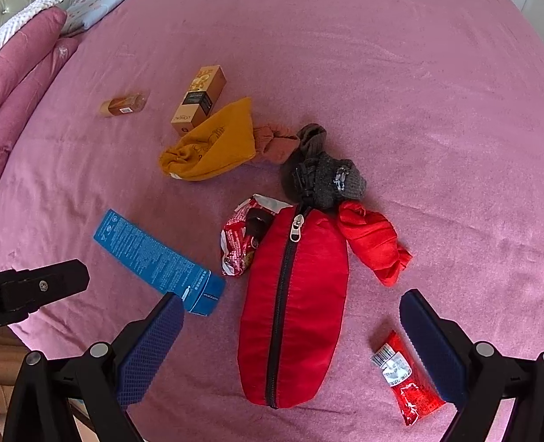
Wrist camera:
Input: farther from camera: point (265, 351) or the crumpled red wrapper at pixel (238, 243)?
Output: The crumpled red wrapper at pixel (238, 243).
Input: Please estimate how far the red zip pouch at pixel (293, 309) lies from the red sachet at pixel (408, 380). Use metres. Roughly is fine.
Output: 0.13 m.
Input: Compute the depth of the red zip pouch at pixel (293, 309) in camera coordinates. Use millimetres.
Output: 243 mm.
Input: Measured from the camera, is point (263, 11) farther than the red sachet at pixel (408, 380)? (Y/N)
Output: Y.
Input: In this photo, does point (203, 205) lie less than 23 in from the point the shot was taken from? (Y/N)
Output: Y.
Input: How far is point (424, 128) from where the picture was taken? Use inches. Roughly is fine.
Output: 12 in.
